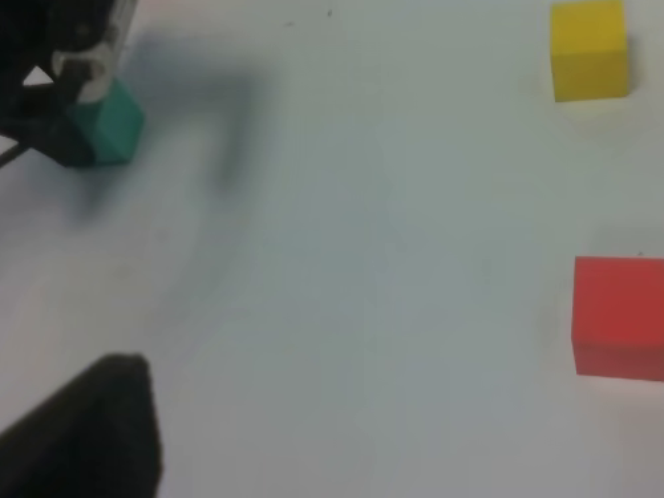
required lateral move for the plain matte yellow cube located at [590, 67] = Right
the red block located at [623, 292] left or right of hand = Right
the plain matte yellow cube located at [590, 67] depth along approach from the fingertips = 29 cm
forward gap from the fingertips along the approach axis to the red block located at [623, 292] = 17 cm
